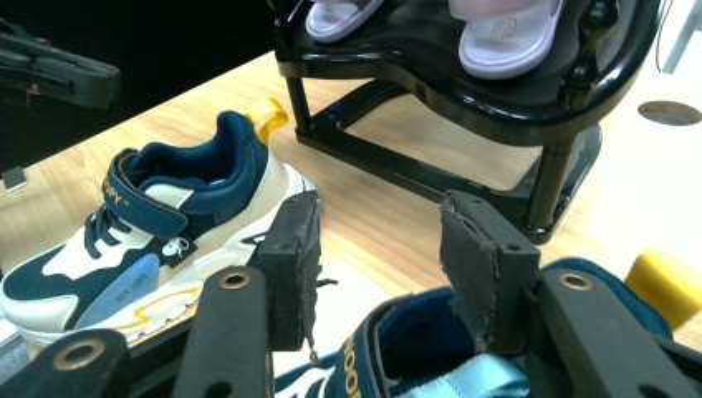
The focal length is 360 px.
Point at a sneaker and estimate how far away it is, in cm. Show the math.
Pixel: (184, 218)
Edges: (46, 344), (256, 134)
Span in the image = √((256 − 46)² + (344 − 134)²) = 297 px
Actual span ≈ 19.0 cm
Depth = focal length × actual span ÷ span in the image = 360 × 19.0 ÷ 297 = 23.0 cm
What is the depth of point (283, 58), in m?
0.310
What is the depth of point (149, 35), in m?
0.888
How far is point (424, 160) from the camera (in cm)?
34.4
